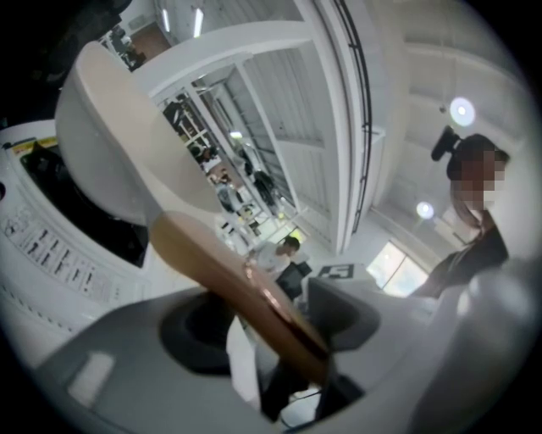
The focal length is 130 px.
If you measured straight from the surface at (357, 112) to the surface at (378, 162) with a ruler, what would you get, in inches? about 109.2 inches
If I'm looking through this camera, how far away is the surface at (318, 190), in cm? about 301.5 centimeters
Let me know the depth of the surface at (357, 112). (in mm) about 1096 millimeters
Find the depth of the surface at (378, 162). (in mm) about 2916 millimeters
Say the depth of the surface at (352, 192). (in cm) about 204.3 centimeters
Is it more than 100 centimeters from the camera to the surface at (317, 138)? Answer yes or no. yes
